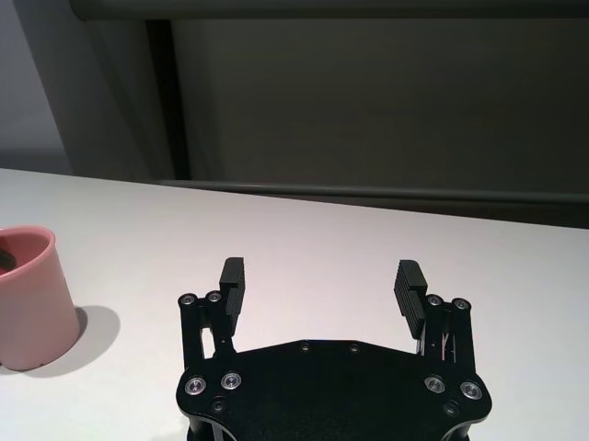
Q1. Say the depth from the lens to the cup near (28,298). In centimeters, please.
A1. 22.7 centimeters

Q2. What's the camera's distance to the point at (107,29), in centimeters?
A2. 69.5 centimeters

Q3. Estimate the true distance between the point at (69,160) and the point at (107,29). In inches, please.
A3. 11.2 inches

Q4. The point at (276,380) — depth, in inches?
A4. 4.1 inches

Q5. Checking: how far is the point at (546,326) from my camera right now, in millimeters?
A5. 286 millimeters

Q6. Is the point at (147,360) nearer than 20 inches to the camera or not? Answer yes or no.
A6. yes

